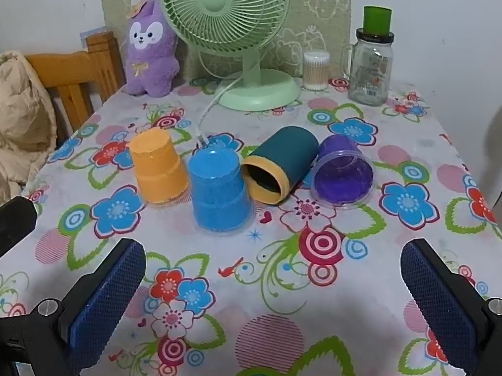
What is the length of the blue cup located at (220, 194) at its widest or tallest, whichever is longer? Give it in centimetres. 9.4 centimetres.
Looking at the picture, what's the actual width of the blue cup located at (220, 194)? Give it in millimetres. 56 millimetres.
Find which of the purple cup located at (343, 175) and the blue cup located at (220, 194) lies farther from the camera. The purple cup.
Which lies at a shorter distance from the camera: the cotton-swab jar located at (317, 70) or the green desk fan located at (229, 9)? The green desk fan.
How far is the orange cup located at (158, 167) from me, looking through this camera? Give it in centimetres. 33.5 centimetres.
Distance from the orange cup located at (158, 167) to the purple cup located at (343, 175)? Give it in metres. 0.218 metres.
